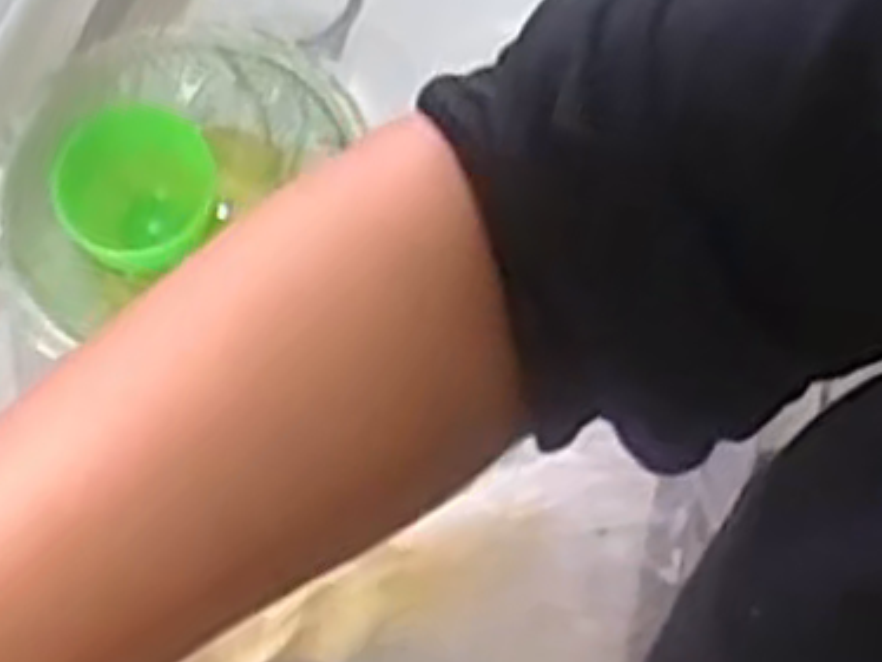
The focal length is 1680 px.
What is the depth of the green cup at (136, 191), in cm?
57.7
